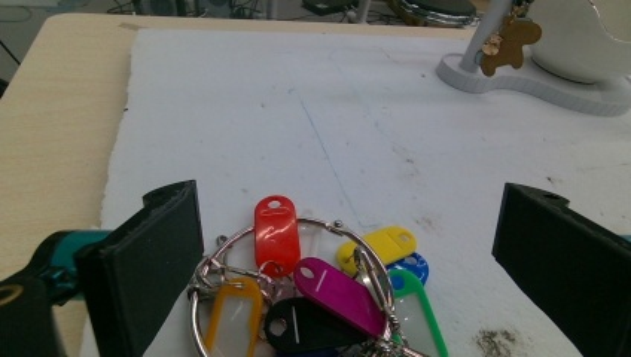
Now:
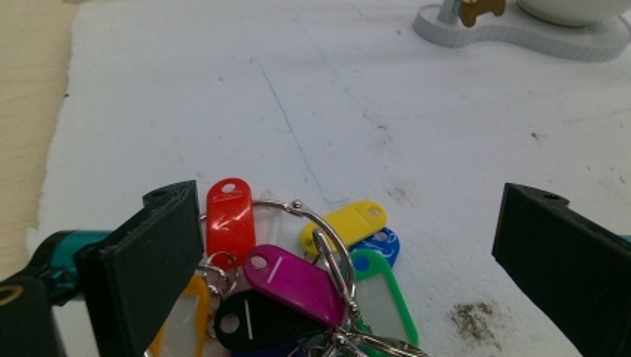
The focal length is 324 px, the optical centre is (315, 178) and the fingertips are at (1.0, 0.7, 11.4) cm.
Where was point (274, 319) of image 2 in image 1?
[318, 326]
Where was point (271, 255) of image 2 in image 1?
[318, 267]
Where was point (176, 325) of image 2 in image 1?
[230, 324]
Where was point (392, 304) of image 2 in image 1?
[425, 322]
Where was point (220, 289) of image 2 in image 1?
[270, 295]
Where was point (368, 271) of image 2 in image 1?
[403, 290]
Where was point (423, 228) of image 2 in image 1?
[449, 256]
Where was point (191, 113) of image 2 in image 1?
[237, 134]
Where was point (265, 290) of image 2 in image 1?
[314, 298]
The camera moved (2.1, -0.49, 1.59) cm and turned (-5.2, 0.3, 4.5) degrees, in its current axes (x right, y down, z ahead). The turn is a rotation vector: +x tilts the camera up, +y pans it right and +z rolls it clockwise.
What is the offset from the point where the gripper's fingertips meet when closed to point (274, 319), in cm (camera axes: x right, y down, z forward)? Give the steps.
Match in image 1: (318, 326)
Lens distortion: small
Without the rotation = (318, 326) rotated by (5.2, -0.3, -4.5) degrees = (326, 291)
Parallax in x = 326 - 274 = 52 px
Pixels from centre = 326 - 315 = 11 px
Depth = (focal length · move right - pixels from centre · move ahead) / parallax = (324 · 2.1 - 11 · 1.59) / 52 = (680.4 - 17.49) / 52 = 662.91 / 52 = 12.7 cm
Right of the camera = (x - centre x) · depth / focal length = (274 - 315) · 12.7 / 324 = -1.6 cm
Down from the camera = (y - centre y) · depth / focal length = (319 - 178) · 12.7 / 324 = 5.5 cm
From the fingertips = (right, down, depth) - fingertips = (-1.6, 5.5, 12.7) - (1.0, 0.7, 11.4) = (-2.6, 4.8, 1.3) cm
Would the fingertips close on that exact spot? no
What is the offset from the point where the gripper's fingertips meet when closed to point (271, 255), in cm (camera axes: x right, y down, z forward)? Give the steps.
Match in image 1: (318, 267)
Lens distortion: small
Without the rotation = (318, 267) rotated by (5.2, -0.3, -4.5) degrees = (322, 236)
Parallax in x = 322 - 271 = 51 px
Pixels from centre = 322 - 315 = 7 px
Depth = (focal length · move right - pixels from centre · move ahead) / parallax = (324 · 2.1 - 7 · 1.59) / 51 = (680.4 - 11.13) / 51 = 669.27 / 51 = 13.1 cm
Right of the camera = (x - centre x) · depth / focal length = (271 - 315) · 13.1 / 324 = -1.8 cm
Down from the camera = (y - centre y) · depth / focal length = (255 - 178) · 13.1 / 324 = 3.1 cm
From the fingertips = (right, down, depth) - fingertips = (-1.8, 3.1, 13.1) - (1.0, 0.7, 11.4) = (-2.8, 2.4, 1.7) cm
Would the fingertips close on that exact spot? no
